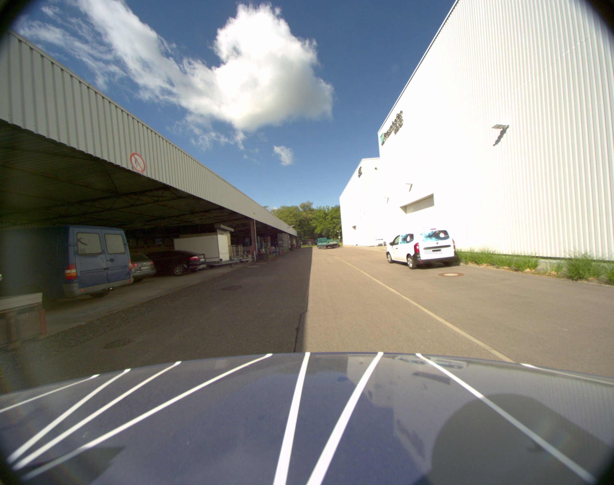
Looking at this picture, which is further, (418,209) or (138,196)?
(418,209)

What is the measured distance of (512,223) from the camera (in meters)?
9.84

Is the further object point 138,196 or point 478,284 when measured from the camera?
point 138,196

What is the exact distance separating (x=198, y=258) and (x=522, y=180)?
1614cm

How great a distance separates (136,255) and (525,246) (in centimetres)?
1731

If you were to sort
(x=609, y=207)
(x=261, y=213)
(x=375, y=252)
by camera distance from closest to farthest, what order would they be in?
(x=609, y=207)
(x=261, y=213)
(x=375, y=252)

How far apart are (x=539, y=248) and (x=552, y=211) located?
1500 mm

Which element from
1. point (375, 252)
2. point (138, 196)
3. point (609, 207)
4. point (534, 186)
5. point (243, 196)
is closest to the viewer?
point (609, 207)

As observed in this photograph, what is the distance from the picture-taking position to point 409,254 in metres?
9.72

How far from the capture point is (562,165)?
7718 mm

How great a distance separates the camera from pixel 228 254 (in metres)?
15.9

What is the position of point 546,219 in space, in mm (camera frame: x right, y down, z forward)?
(9210, -996, 8332)

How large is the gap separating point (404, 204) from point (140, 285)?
21.2 metres

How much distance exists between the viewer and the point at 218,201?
12.1 meters

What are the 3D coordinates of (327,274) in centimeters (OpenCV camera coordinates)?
(99, 150, 1115)

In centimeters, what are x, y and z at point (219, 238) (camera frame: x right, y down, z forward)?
(-602, -46, 1465)

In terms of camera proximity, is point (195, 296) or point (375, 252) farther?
point (375, 252)

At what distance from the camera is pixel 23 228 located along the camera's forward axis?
1458 cm

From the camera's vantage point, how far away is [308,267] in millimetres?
14521

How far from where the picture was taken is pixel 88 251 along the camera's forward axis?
729 cm

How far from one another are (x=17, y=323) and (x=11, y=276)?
317 centimetres

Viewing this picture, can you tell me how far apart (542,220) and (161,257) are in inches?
699

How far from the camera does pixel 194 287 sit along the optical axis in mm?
9001
